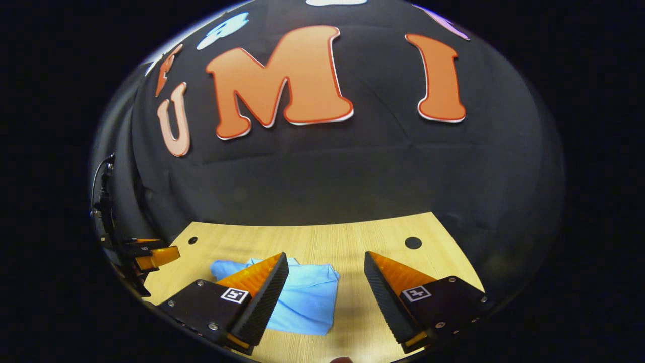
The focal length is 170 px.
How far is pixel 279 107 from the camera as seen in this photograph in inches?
12.28

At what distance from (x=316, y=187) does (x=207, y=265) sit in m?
0.45

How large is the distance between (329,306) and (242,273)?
266mm

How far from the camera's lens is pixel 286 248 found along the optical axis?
44.3 centimetres

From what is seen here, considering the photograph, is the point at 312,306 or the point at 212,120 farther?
the point at 212,120

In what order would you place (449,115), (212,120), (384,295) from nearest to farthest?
(384,295)
(449,115)
(212,120)

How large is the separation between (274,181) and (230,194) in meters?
0.18

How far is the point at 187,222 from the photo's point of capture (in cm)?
58.1

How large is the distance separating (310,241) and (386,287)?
407 mm

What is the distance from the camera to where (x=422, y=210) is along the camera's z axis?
1.519 feet

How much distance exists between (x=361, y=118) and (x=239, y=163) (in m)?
0.34

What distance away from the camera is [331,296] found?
270 mm

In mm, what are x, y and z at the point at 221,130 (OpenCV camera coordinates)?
(-268, -165, 346)

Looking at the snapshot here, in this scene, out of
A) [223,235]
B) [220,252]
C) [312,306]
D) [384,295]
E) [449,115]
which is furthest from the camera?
[223,235]

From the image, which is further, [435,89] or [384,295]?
[435,89]

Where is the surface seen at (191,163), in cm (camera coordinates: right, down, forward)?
(-45.0, -8.8, 41.3)

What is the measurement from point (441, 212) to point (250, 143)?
65.0 centimetres

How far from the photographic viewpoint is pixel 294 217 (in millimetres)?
505

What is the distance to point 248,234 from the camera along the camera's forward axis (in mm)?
514

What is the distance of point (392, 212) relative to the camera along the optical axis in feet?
1.55

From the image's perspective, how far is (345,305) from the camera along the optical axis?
0.25 meters

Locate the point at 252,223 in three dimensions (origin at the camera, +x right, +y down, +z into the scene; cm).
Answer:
(-25.9, 15.8, 54.4)

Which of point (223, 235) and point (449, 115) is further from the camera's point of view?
point (223, 235)
